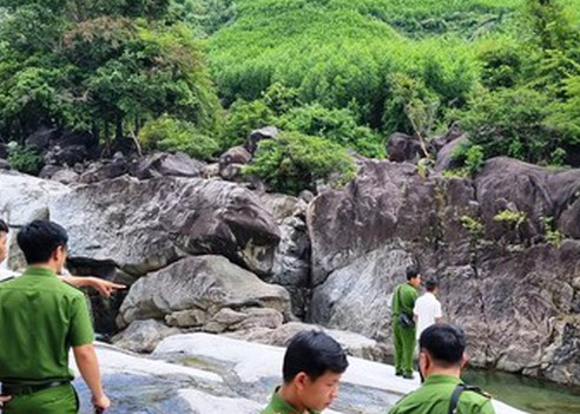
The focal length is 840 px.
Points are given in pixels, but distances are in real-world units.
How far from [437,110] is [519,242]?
22263mm

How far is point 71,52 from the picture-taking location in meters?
37.6

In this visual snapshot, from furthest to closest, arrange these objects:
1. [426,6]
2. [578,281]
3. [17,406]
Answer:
1. [426,6]
2. [578,281]
3. [17,406]

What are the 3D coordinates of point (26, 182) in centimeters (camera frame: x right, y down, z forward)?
(-921, -84, 3008)

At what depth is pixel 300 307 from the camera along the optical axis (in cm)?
2370

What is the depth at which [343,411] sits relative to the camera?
34.3 ft

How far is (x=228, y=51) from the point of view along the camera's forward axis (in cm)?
6533

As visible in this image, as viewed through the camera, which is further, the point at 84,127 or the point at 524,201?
the point at 84,127

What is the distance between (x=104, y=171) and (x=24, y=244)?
2935 cm

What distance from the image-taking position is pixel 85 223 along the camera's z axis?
80.4 feet

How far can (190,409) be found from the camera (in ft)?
31.4

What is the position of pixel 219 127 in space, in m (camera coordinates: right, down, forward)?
(-3.32, -3.75, 40.50)

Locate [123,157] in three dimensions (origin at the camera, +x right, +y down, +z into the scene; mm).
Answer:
(-7072, -2079, 36319)

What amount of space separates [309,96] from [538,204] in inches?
1094

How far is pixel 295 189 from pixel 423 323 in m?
18.0

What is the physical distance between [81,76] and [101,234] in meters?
15.1

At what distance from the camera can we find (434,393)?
3994 millimetres

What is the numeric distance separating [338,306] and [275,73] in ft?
103

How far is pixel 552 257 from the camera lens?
19443 millimetres

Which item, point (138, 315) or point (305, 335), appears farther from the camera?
point (138, 315)

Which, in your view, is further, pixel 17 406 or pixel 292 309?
pixel 292 309

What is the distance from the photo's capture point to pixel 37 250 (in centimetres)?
499

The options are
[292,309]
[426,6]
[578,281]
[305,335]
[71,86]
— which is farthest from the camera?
[426,6]
